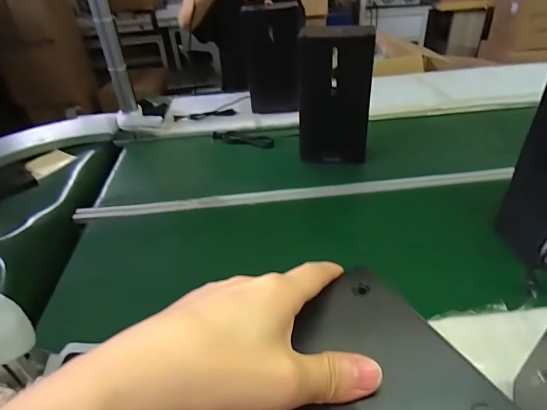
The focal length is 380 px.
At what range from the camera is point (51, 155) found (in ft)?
4.011

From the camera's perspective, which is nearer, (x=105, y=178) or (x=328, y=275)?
(x=328, y=275)

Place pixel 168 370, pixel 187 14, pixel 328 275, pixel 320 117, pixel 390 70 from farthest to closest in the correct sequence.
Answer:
pixel 390 70
pixel 187 14
pixel 320 117
pixel 328 275
pixel 168 370

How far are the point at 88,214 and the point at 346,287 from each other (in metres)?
0.857

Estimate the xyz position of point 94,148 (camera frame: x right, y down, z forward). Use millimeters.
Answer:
(-603, -191, 1281)

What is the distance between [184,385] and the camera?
15.3 cm

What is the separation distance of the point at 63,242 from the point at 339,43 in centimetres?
83.8

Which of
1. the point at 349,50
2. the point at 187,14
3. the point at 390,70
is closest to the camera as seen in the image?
the point at 349,50

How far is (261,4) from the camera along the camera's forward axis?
1342 millimetres

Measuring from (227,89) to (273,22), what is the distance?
0.514 meters

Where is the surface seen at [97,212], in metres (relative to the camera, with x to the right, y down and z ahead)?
(-0.450, 0.019, 0.970)

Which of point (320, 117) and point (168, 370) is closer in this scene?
point (168, 370)

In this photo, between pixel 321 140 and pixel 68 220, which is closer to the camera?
pixel 68 220

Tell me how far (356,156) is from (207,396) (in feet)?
3.300

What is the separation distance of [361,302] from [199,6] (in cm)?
134.3

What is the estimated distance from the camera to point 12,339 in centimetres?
51.7

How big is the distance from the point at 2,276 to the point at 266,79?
100.8cm

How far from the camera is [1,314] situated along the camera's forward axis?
50.7 cm

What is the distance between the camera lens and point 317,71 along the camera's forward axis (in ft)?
3.273

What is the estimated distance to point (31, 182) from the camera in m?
1.113

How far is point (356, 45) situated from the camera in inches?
36.97

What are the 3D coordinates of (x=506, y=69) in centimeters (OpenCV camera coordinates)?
(102.0, -59.6, 166.5)

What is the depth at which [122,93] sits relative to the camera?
1.217m
